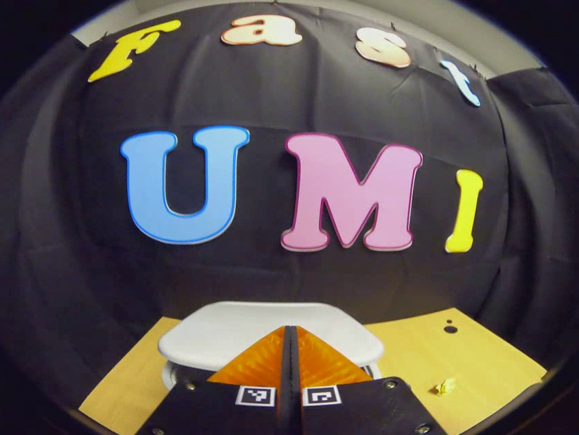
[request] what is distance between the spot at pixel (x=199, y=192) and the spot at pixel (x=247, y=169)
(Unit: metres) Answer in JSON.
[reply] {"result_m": 0.131}
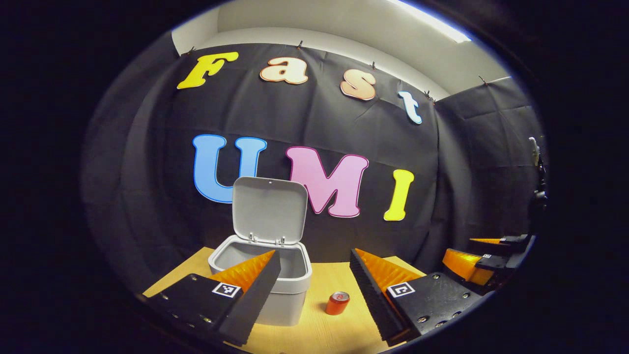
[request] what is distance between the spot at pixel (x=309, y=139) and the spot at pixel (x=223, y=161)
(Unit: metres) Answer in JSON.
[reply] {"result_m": 0.383}
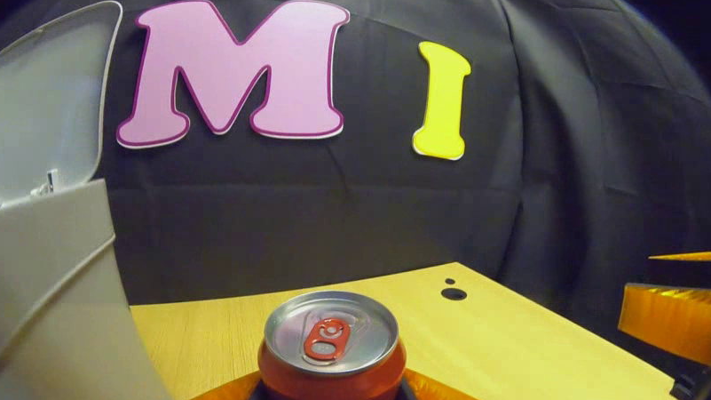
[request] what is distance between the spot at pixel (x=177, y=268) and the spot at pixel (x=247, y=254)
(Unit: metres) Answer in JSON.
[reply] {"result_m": 0.135}
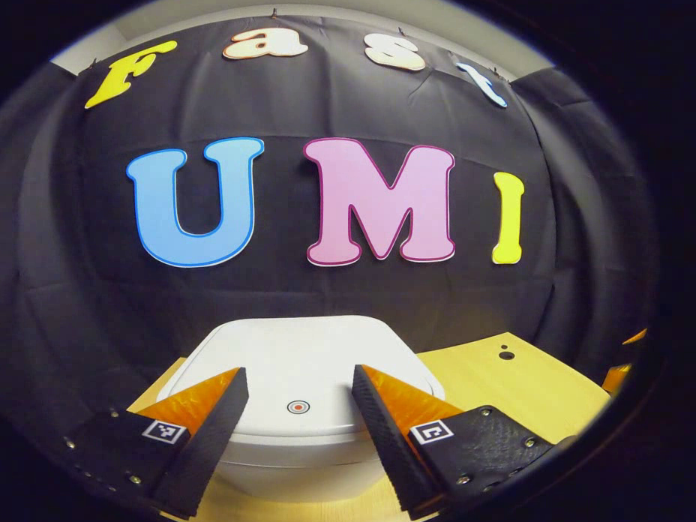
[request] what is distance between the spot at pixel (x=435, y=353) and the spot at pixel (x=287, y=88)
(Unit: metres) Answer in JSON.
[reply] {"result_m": 0.893}
